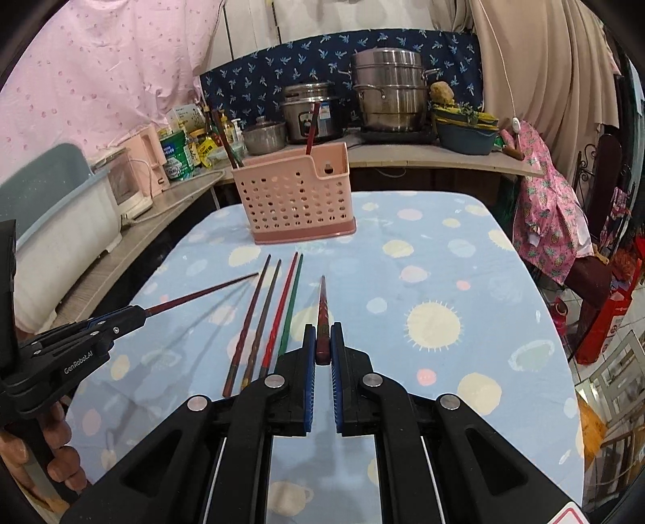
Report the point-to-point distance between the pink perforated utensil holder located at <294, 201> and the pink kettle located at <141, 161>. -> 586 mm
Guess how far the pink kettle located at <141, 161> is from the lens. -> 558 mm
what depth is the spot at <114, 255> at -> 399 mm
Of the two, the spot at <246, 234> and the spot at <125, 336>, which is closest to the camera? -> the spot at <125, 336>
